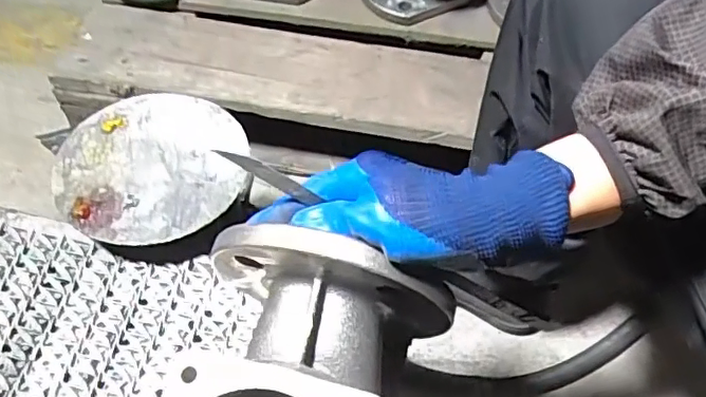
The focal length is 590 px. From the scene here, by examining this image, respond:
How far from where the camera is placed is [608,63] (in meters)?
0.333

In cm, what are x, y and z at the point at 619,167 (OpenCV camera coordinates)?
(13.5, -1.6, 29.8)

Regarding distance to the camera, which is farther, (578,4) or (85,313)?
(85,313)

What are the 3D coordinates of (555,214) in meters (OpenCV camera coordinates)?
(0.104, 0.008, 0.303)

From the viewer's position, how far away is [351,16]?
0.803 metres

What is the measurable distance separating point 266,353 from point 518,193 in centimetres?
17.4

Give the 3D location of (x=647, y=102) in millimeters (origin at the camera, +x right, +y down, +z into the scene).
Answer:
(145, -47, 289)

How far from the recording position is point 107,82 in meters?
0.707

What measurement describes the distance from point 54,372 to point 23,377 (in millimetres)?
23

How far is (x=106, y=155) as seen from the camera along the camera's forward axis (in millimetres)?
521

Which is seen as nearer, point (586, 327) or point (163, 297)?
point (163, 297)

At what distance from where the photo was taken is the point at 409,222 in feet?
0.989

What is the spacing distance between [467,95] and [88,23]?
49.2 centimetres

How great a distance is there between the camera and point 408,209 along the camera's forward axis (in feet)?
0.991

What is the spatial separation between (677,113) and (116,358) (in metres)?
0.423

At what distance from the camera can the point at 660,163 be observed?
0.279m

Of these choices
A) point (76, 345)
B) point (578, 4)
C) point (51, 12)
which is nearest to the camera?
point (578, 4)

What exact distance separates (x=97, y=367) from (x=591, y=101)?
1.326 ft

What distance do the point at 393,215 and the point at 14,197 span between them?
2.171ft

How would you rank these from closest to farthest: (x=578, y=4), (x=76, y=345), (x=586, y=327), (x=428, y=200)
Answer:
(x=428, y=200) < (x=578, y=4) < (x=76, y=345) < (x=586, y=327)

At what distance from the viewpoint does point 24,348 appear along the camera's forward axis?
46.8cm

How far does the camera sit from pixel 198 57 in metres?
0.743

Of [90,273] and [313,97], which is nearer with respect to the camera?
[90,273]
